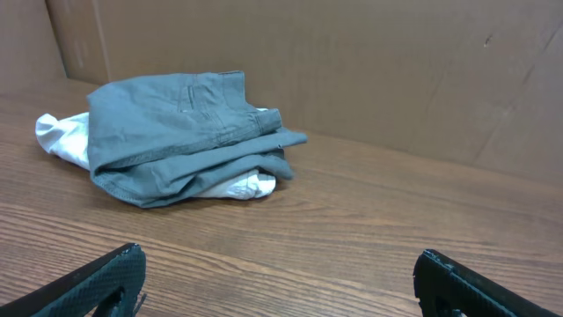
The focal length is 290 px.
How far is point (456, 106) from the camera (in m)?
0.55
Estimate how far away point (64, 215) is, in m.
0.31
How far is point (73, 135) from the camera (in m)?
0.36
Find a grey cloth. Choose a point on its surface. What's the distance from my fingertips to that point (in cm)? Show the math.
Where the fingertips would meet: at (279, 260), depth ≈ 9.5 cm
Grey cloth: at (180, 136), depth ≈ 36.5 cm
Ahead = object depth − fingertip depth = 36.5 − 9.5 = 27.0 cm
Right of the fingertips ≈ -12.9 cm
Down from the fingertips ≈ -6.4 cm
Straight-line distance = √(ahead² + right² + down²) = √(27.0² + (-12.9)² + (-6.4)²) = 30.6 cm
